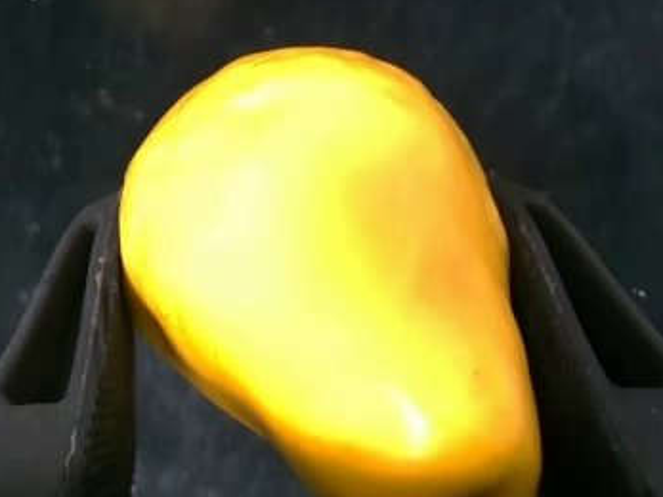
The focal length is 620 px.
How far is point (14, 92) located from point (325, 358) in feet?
0.382

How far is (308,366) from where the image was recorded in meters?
0.079

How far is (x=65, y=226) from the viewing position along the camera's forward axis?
153 millimetres

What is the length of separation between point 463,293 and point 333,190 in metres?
0.022

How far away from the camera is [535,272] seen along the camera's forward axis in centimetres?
10.2

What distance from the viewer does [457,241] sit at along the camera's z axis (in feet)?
0.293

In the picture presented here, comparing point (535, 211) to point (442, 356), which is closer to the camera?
point (442, 356)

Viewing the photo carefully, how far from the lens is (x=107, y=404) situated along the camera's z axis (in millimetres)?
86

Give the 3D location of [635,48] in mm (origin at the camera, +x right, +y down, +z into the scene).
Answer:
(91, -61, 196)

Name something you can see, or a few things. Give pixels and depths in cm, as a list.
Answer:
- yellow pear (327,287): 8.1 cm

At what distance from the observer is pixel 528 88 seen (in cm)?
18.7

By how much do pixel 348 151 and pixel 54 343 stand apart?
0.174ft

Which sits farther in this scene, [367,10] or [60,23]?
[367,10]

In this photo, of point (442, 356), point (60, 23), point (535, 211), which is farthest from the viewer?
point (60, 23)

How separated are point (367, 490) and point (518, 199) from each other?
6.3 cm

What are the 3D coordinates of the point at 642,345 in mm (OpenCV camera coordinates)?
(43, 13, 92)

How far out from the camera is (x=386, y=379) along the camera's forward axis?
0.249 feet

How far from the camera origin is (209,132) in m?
0.095
